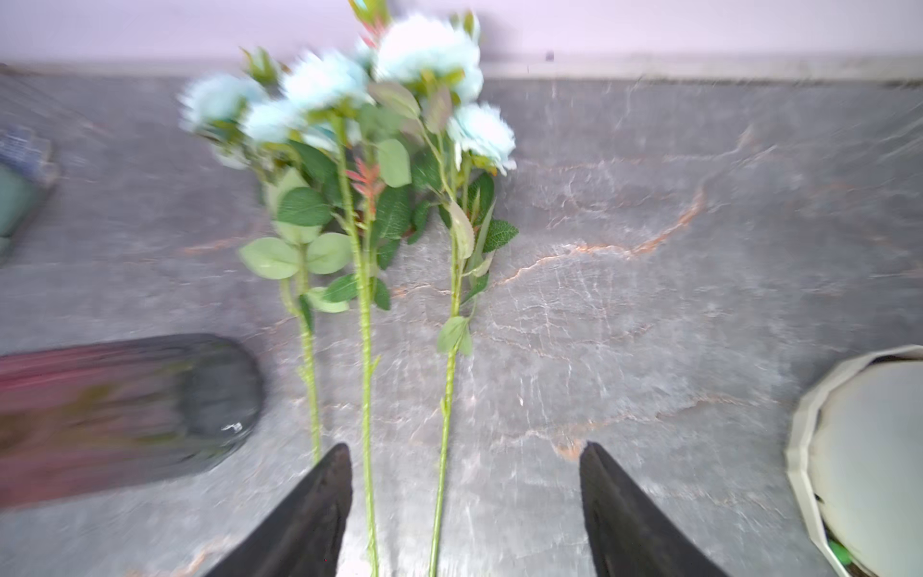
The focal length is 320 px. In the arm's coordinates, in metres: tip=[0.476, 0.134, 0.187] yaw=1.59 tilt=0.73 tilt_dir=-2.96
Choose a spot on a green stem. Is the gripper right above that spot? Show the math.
Green stem: at (360, 255)
Going straight down, the gripper lands at: (492, 407)
Gap right in the image ≈ -0.099 m
Gap up in the image ≈ 0.108 m
Image right, in the arm's axes = (cos(yaw), sin(yaw)) = (cos(1.59), sin(1.59)) = (-0.019, 1.000)
Image up, in the arm's axes = (-sin(yaw), cos(yaw)) = (-1.000, -0.019)
Move = gap right · image right + gap up · image up = -0.099 · (-0.019, 1.000) + 0.108 · (-1.000, -0.019) = (-0.106, -0.101) m
Goal = tip + move = (0.476, 0.134) + (-0.106, -0.101) = (0.370, 0.033) m
Length of the move = √((-0.106)² + (-0.101)²) = 0.146 m
Lined up (within 0.02 m)? 0.146 ≥ 0.02, so no
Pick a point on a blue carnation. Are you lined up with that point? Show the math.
Blue carnation: at (213, 97)
Going straight down, the gripper lands at: (492, 407)
Gap right in the image ≈ -0.236 m
Gap up in the image ≈ 0.241 m
Image right, in the arm's axes = (cos(yaw), sin(yaw)) = (cos(1.59), sin(1.59)) = (-0.019, 1.000)
Image up, in the arm's axes = (-sin(yaw), cos(yaw)) = (-1.000, -0.019)
Move = gap right · image right + gap up · image up = -0.236 · (-0.019, 1.000) + 0.241 · (-1.000, -0.019) = (-0.237, -0.241) m
Goal = tip + move = (0.476, 0.134) + (-0.237, -0.241) = (0.239, -0.107) m
Length of the move = √((-0.237)² + (-0.241)²) = 0.338 m
Lined up (within 0.02 m)? 0.338 ≥ 0.02, so no
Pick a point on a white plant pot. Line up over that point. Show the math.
White plant pot: at (841, 421)
Going straight down, the gripper lands at: (492, 407)
Gap right in the image ≈ 0.231 m
Gap up in the image ≈ -0.002 m
Image right, in the arm's axes = (cos(yaw), sin(yaw)) = (cos(1.59), sin(1.59)) = (-0.019, 1.000)
Image up, in the arm's axes = (-sin(yaw), cos(yaw)) = (-1.000, -0.019)
Move = gap right · image right + gap up · image up = 0.231 · (-0.019, 1.000) + (-0.002) · (-1.000, -0.019) = (-0.002, 0.231) m
Goal = tip + move = (0.476, 0.134) + (-0.002, 0.231) = (0.474, 0.365) m
Length of the move = √((-0.002)² + 0.231²) = 0.231 m
Lined up already (within 0.02 m)? 0.231 ≥ 0.02, so no
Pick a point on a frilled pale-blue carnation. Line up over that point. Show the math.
Frilled pale-blue carnation: at (479, 131)
Going straight down, the gripper lands at: (492, 407)
Gap right in the image ≈ -0.003 m
Gap up in the image ≈ 0.186 m
Image right, in the arm's axes = (cos(yaw), sin(yaw)) = (cos(1.59), sin(1.59)) = (-0.019, 1.000)
Image up, in the arm's axes = (-sin(yaw), cos(yaw)) = (-1.000, -0.019)
Move = gap right · image right + gap up · image up = -0.003 · (-0.019, 1.000) + 0.186 · (-1.000, -0.019) = (-0.186, -0.007) m
Goal = tip + move = (0.476, 0.134) + (-0.186, -0.007) = (0.290, 0.127) m
Length of the move = √((-0.186)² + (-0.007)²) = 0.186 m
Lined up already (within 0.02 m)? 0.186 ≥ 0.02, so no
